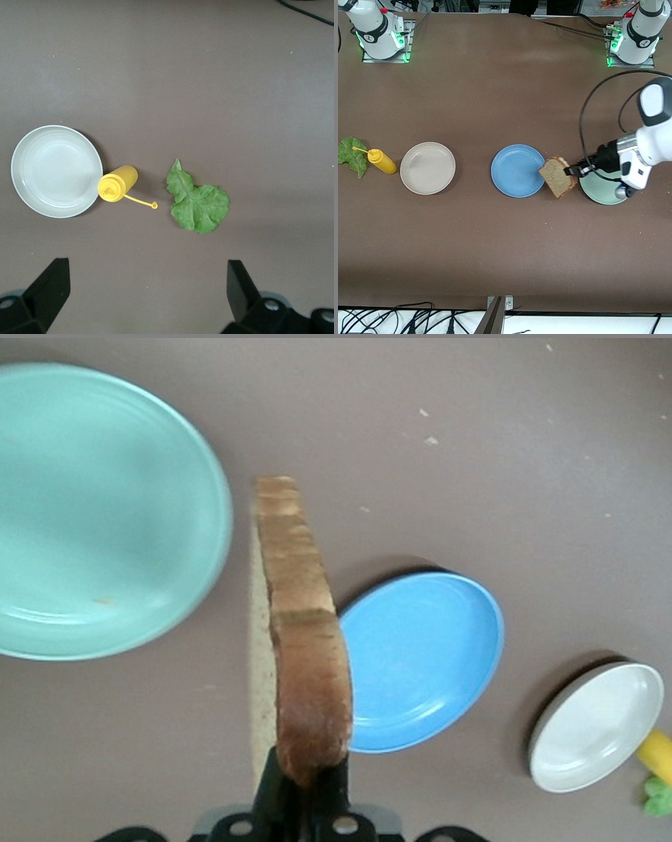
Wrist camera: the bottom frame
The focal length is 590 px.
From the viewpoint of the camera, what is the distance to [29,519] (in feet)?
1.25

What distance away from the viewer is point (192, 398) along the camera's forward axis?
38.6 cm

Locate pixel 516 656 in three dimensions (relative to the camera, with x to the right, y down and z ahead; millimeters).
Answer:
(197, 72, 645)

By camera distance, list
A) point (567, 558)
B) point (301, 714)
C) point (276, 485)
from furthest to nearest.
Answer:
point (567, 558), point (276, 485), point (301, 714)

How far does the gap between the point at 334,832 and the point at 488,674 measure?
0.51 m

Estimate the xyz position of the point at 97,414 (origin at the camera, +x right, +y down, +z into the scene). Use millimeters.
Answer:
(-148, -109, 364)

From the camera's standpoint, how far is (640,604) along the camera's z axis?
26.91 inches

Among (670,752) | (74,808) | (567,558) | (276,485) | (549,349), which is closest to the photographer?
(276,485)

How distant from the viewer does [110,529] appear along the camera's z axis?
406mm

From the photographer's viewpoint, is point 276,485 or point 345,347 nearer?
point 276,485

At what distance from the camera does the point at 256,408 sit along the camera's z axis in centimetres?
40.5

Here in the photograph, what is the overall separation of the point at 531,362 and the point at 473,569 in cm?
19.0

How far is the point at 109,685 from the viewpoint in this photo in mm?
473

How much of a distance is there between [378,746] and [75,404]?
40.6 cm

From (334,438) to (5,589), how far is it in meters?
0.25

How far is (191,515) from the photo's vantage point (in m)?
0.42

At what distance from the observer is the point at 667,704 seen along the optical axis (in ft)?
2.70

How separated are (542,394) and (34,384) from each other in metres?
0.38

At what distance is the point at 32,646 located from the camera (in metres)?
0.42

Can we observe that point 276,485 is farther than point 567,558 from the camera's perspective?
No

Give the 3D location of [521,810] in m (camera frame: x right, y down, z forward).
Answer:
(0.250, 0.296, 0.807)

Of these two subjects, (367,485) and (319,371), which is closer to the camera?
(319,371)

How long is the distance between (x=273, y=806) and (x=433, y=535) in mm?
410
